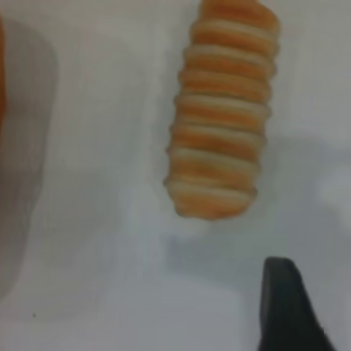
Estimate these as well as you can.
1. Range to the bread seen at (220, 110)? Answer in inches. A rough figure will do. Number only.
11
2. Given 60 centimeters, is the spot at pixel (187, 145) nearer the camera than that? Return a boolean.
true
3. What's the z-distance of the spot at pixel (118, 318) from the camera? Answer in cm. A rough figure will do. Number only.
31
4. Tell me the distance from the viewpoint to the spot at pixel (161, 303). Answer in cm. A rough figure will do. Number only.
31
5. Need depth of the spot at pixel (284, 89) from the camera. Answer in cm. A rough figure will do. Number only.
32
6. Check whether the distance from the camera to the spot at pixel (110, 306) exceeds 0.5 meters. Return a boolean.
false
